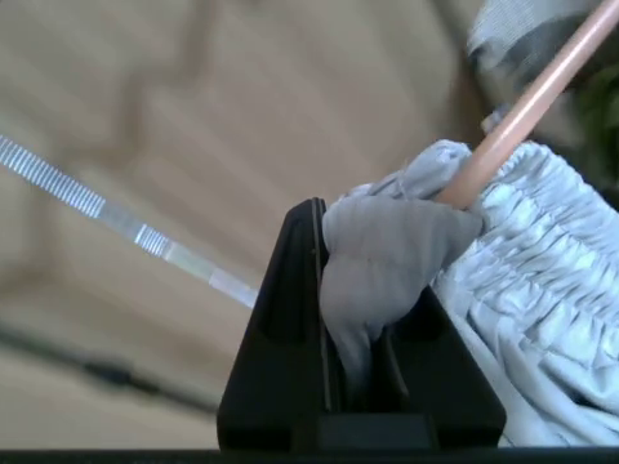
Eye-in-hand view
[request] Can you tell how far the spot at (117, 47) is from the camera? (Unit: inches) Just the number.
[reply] 22.2
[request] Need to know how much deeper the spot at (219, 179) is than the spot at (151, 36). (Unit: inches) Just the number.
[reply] 4.8
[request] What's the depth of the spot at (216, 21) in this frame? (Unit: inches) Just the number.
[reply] 25.2
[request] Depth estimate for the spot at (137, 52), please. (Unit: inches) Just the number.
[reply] 22.9
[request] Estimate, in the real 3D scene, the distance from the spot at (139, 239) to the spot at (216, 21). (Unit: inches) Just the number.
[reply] 14.1
